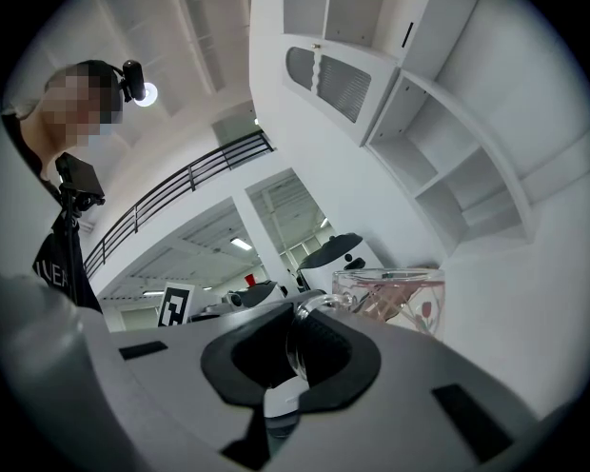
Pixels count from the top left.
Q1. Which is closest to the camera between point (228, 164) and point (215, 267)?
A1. point (228, 164)

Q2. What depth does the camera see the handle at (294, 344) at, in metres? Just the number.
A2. 0.10

